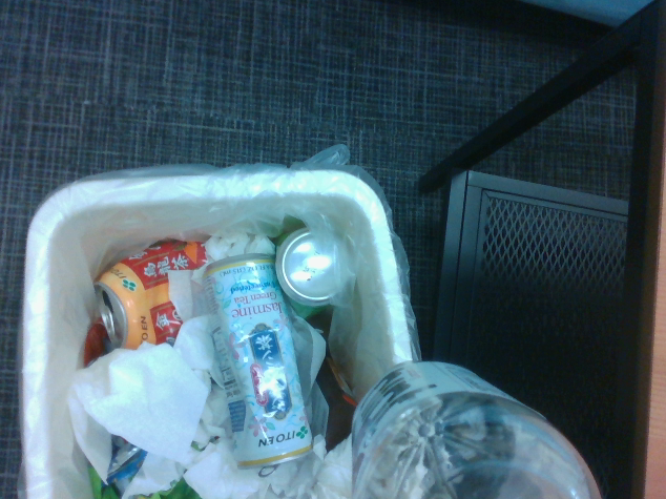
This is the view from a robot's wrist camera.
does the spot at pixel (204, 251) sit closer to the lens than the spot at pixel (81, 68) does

yes

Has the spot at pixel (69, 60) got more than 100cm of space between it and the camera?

no

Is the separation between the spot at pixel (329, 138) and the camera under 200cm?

yes

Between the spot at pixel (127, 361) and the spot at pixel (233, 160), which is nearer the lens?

spot at pixel (127, 361)

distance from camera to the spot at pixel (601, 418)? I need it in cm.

74.1

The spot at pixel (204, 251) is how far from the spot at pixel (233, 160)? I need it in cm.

32.3

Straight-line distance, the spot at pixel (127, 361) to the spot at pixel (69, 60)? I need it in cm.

50.5

